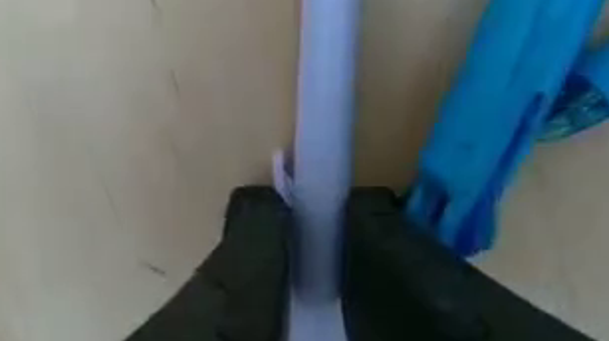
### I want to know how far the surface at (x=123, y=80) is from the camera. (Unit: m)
Close to 0.092 m.

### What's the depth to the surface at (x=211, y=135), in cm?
Somewhere near 9.5 cm.

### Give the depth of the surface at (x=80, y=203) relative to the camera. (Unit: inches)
3.8 in from the camera.

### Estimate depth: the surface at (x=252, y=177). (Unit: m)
0.097 m from the camera.

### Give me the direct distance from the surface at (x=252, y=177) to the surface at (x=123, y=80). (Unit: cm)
I'd say 2.4 cm.

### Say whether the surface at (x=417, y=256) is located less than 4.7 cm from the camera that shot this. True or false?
false

